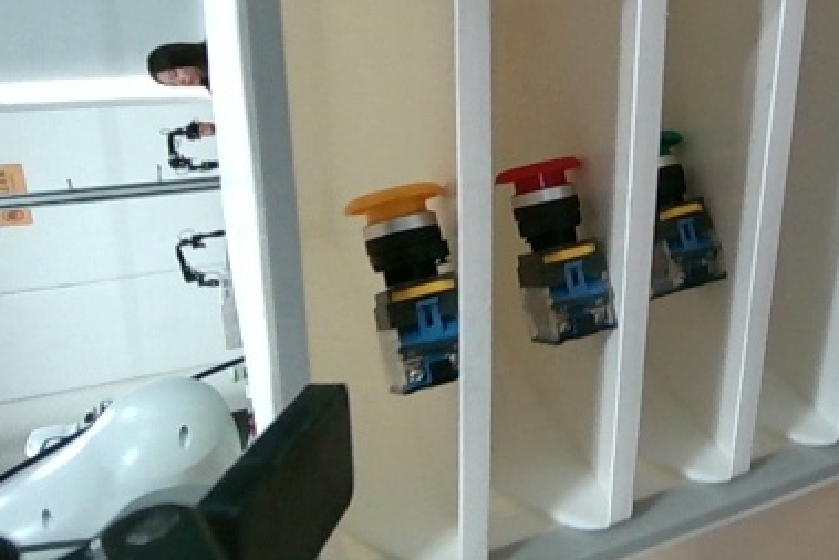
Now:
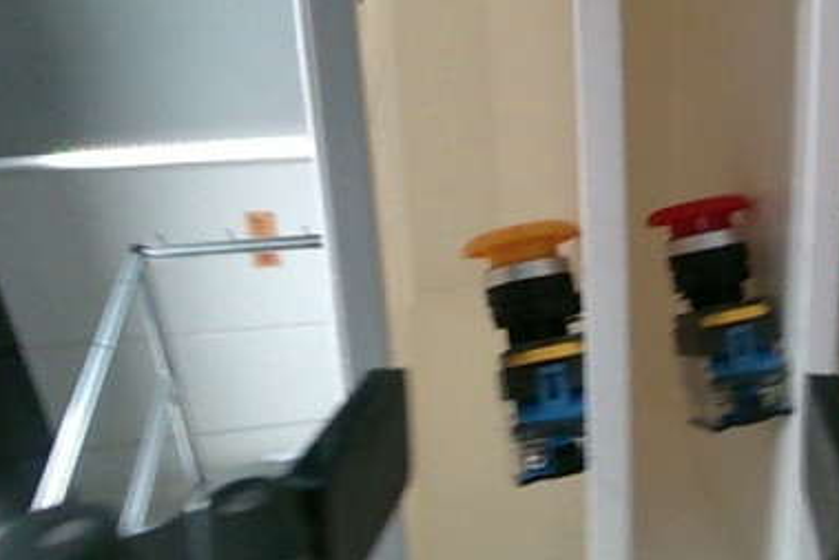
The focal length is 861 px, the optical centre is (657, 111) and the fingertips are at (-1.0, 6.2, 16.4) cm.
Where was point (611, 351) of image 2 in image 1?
[478, 287]
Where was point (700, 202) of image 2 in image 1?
[540, 164]
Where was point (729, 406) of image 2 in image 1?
[565, 324]
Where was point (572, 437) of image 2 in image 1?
[445, 354]
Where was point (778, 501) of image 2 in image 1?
[602, 394]
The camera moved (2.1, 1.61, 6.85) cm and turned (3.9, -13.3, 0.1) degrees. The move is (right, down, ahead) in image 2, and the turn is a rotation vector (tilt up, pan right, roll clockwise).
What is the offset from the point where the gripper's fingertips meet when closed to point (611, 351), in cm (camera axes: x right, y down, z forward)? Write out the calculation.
Match in image 1: (478, 287)
Lens distortion: small
With the camera's turn undone = (478, 287) rotated by (-3.9, 13.3, -0.1) degrees = (680, 345)
Parallax in x = 680 - 611 = 69 px
Pixels from centre = 680 - 657 = 23 px
Depth = (focal length * move right - pixels from centre * move ahead) / parallax = (861 * 2.1 - 23 * 6.85) / 69 = (1808.1 - 157.55) / 69 = 1650.55 / 69 = 23.9 cm
Right of the camera = (x - centre x) * depth / focal length = (611 - 657) * 23.9 / 861 = -1.3 cm
Down from the camera = (y - centre y) * depth / focal length = (351 - 111) * 23.9 / 861 = 6.7 cm
Offset = (right, down, depth) - fingertips = (-1.3, 6.7, 23.9) - (-1.0, 6.2, 16.4) = (-0.3, 0.5, 7.5) cm
Between the fingers? no
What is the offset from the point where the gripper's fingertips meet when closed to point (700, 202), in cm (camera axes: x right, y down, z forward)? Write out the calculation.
Match in image 1: (540, 164)
Lens distortion: small
With the camera's turn undone = (540, 164) rotated by (-3.9, 13.3, -0.1) degrees = (741, 223)
Parallax in x = 741 - 700 = 41 px
Pixels from centre = 741 - 657 = 84 px
Depth = (focal length * move right - pixels from centre * move ahead) / parallax = (861 * 2.1 - 84 * 6.85) / 41 = (1808.1 - 575.4) / 41 = 1232.7 / 41 = 30.1 cm
Right of the camera = (x - centre x) * depth / focal length = (700 - 657) * 30.1 / 861 = 1.5 cm
Down from the camera = (y - centre y) * depth / focal length = (202 - 111) * 30.1 / 861 = 3.2 cm
Offset = (right, down, depth) - fingertips = (1.5, 3.2, 30.1) - (-1.0, 6.2, 16.4) = (2.5, -3.0, 13.7) cm
Between the fingers? no
